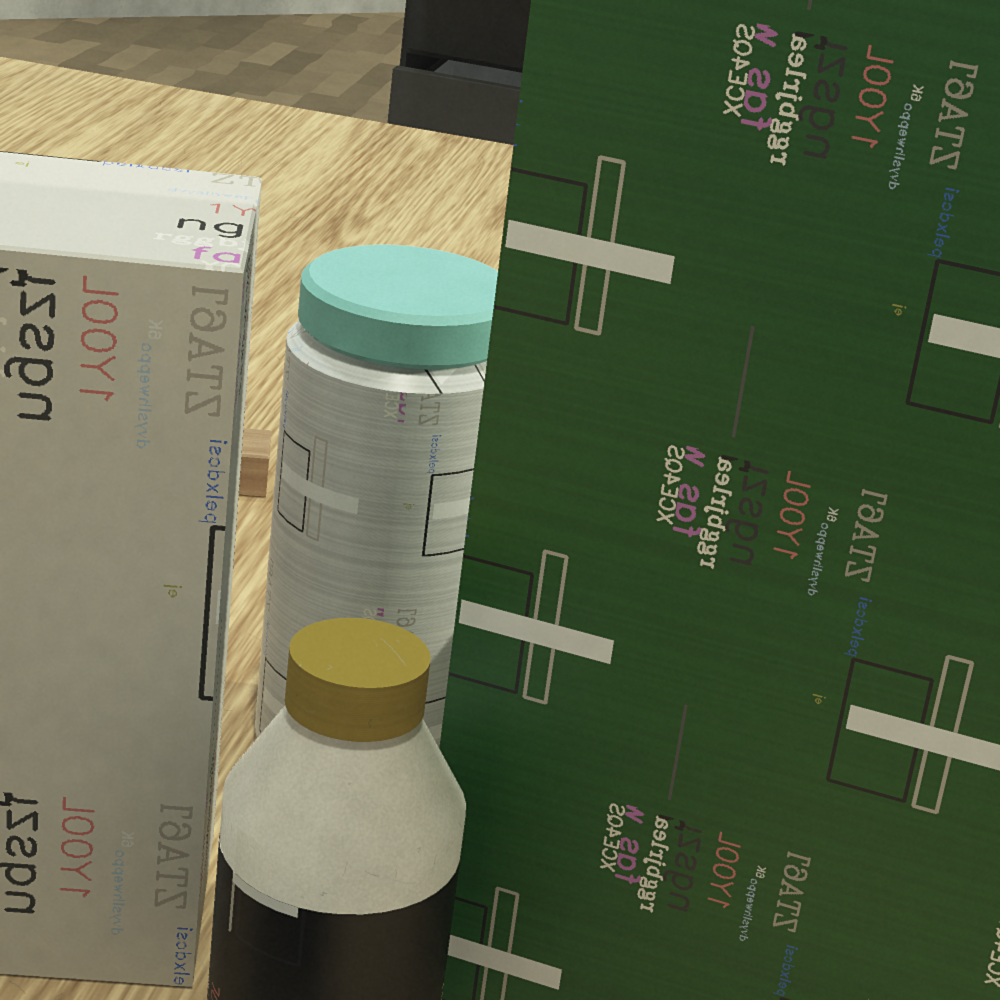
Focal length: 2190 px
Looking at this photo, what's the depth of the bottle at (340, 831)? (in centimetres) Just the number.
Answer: 45.6
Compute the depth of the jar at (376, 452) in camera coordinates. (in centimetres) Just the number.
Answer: 57.9
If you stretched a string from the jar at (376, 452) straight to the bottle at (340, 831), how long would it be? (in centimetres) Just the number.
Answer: 14.7
